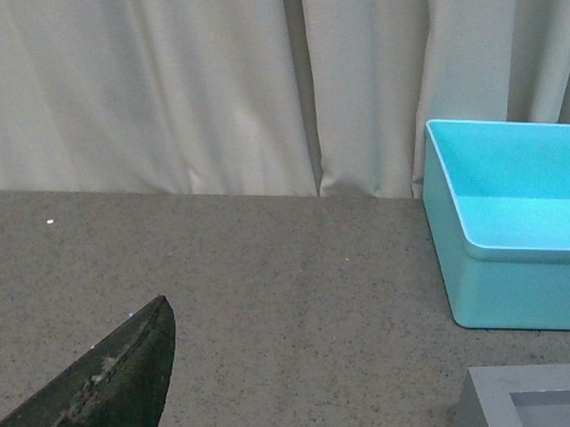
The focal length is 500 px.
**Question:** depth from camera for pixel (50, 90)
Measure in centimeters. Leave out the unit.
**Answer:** 58.1

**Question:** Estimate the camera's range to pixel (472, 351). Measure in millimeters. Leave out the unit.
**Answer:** 418

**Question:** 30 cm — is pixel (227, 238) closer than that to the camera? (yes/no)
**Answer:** no

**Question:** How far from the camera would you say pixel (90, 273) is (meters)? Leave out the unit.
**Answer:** 0.524

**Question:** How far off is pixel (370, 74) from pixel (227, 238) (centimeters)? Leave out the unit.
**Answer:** 24.0

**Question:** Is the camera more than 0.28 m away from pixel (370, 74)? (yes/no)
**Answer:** yes

